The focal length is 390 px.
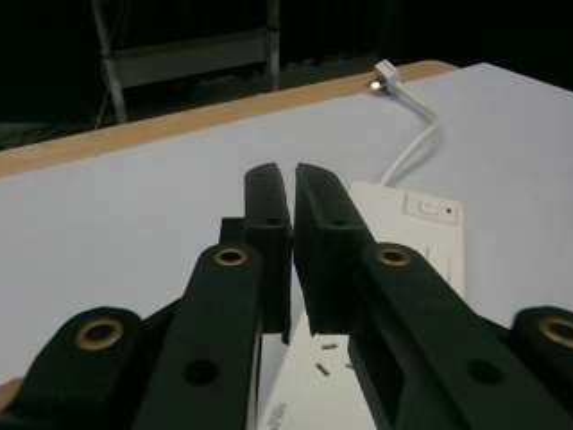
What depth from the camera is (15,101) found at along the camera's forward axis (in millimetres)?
1735

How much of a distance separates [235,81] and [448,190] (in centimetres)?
208.8

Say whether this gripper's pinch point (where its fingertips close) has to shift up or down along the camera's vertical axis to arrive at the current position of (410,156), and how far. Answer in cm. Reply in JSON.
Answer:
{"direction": "up", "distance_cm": 6.2}

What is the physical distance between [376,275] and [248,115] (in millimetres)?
451

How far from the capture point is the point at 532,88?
1.887 feet

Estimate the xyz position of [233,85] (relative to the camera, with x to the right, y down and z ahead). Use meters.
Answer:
(-0.307, -0.745, 2.213)

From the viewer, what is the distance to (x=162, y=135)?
1.484ft

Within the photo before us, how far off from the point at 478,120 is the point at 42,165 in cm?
50.5

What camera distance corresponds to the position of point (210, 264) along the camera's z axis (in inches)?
2.89

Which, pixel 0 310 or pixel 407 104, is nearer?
pixel 0 310

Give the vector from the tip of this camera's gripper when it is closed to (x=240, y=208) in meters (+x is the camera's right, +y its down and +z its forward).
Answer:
(-0.042, -0.007, 0.221)

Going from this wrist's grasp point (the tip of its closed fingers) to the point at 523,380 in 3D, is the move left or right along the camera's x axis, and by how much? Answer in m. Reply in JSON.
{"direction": "right", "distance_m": 0.029}

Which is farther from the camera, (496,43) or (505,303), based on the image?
(496,43)

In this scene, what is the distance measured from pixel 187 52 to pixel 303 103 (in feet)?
4.498

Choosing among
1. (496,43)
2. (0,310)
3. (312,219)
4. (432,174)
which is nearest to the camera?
(312,219)

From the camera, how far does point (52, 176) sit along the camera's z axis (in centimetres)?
36.4

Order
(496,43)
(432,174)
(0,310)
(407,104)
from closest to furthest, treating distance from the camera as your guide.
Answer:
(0,310) → (432,174) → (407,104) → (496,43)

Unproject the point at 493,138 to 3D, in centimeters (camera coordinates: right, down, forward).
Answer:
(22.9, -8.5, 44.8)

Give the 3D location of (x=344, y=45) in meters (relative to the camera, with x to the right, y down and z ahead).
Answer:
(0.352, -1.040, 2.412)

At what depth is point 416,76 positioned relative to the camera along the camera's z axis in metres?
0.623

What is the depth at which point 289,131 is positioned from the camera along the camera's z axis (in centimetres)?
45.0

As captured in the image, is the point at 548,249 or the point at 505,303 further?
the point at 548,249

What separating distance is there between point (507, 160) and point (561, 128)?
4.86 inches

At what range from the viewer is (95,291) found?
10.09 inches

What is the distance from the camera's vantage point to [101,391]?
0.158ft

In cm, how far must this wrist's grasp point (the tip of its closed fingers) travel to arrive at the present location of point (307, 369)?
11.4

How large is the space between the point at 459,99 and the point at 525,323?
53.9 centimetres
